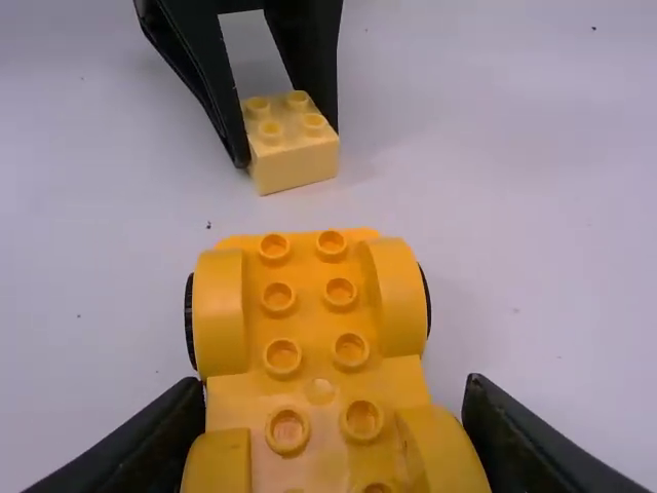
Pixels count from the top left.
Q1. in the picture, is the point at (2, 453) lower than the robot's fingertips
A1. Yes.

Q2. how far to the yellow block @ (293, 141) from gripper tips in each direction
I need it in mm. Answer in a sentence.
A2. Travel 14 millimetres left, 45 millimetres up and 78 millimetres forward.

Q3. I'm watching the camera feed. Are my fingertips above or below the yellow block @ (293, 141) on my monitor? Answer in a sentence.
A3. In the shot, the fingertips are below the yellow block @ (293, 141).

